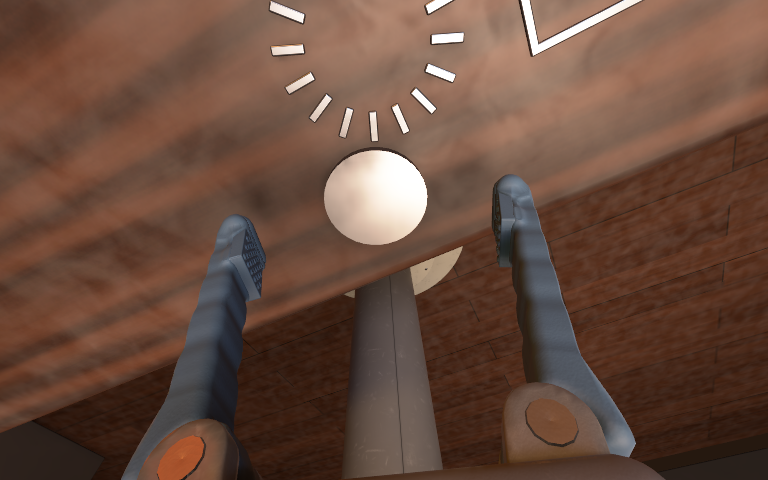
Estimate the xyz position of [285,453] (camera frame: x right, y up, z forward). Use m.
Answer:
(-0.554, -1.201, 1.825)

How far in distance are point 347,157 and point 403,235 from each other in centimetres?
6.5

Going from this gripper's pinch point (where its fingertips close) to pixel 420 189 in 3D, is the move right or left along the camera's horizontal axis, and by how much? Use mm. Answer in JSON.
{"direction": "right", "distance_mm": 29}

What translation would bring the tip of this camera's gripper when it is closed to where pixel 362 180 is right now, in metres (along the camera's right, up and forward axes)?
(-0.008, 0.026, 0.024)

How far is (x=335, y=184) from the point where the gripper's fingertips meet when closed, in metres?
0.042

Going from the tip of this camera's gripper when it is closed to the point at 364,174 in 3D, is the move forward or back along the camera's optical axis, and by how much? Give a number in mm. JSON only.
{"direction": "forward", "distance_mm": 22}

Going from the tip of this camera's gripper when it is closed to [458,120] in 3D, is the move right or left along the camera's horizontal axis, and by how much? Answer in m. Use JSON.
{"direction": "right", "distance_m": 0.049}

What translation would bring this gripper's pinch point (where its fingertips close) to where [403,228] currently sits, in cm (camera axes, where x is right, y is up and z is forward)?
(1.9, -0.3, 4.3)

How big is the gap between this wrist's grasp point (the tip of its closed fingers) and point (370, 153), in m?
0.043

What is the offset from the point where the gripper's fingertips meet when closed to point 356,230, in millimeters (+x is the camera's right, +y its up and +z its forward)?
(-13, -4, 43)

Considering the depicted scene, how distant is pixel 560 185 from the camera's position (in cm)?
21.4

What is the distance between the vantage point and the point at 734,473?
6.314 ft

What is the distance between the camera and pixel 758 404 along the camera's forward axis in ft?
5.583

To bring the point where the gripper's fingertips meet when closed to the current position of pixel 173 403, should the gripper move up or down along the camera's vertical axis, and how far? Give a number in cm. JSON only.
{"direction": "down", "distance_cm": 5.3}

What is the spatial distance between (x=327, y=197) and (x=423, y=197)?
0.061 meters

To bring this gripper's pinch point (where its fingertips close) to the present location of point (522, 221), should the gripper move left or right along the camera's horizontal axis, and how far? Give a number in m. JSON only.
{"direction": "right", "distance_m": 0.062}

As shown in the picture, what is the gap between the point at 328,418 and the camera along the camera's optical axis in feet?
5.430

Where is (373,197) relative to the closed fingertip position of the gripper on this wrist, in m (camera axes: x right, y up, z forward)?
(-0.001, 0.016, 0.031)

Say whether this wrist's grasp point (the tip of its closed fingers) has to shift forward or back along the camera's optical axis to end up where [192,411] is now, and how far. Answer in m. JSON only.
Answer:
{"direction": "back", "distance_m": 0.096}

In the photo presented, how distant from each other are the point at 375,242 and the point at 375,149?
64 mm
